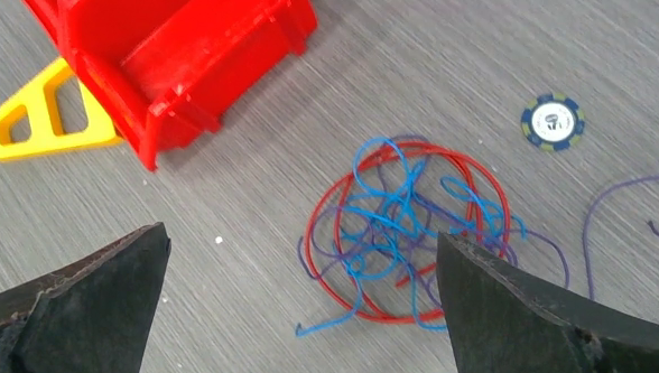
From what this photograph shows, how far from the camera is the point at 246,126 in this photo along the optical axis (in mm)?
379

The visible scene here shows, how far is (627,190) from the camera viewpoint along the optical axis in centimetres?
32.4

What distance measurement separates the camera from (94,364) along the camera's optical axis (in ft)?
0.327

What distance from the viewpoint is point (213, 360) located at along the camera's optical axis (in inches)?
13.87

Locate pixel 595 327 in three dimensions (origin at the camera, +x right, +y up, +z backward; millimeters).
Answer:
(41, -22, -77)

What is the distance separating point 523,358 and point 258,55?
297 millimetres

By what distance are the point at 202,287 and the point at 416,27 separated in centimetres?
25.5

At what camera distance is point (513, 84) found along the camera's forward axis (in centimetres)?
34.8

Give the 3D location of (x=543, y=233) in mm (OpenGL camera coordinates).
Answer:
(142, -31, -328)

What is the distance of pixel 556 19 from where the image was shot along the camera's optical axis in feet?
1.151

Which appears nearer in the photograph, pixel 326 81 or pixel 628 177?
pixel 628 177

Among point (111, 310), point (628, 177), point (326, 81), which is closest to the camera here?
point (111, 310)

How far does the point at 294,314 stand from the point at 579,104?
0.247 metres

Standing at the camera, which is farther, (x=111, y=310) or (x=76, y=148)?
(x=76, y=148)

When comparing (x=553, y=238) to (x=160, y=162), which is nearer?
(x=553, y=238)

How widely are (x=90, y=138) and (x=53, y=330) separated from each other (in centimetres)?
34.1

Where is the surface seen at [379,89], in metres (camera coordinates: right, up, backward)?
(0.037, 0.073, -0.366)

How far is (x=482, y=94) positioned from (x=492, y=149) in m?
0.041

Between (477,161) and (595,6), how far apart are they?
13.9 centimetres

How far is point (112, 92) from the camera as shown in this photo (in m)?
0.360

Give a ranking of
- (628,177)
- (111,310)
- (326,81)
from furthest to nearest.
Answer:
(326,81)
(628,177)
(111,310)

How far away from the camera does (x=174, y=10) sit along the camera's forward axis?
0.401m

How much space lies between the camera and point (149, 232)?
136mm
